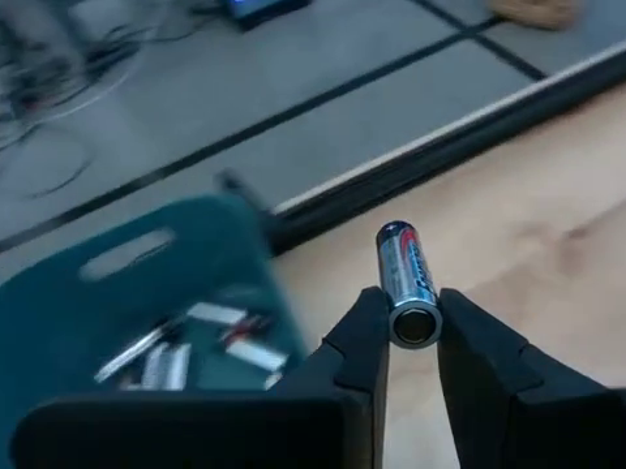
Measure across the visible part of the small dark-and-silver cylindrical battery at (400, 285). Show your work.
Actual size ≈ 1.2 cm
Endpoints: (384, 289), (431, 280)
Size in pixels = sqrt((431 - 384)^2 + (289 - 280)^2) = 48 px
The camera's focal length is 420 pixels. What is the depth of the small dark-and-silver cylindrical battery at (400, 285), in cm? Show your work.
Distance = focal length * actual size / size in pixels = 420 * 1.2 / 48 = 10.5 cm
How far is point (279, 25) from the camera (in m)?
2.248
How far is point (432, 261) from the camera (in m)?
0.285
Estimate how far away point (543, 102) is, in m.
0.346
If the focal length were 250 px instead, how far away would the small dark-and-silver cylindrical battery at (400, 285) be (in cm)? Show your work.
Distance = focal length * actual size / size in pixels = 250 * 1.2 / 48 = 6.2 cm
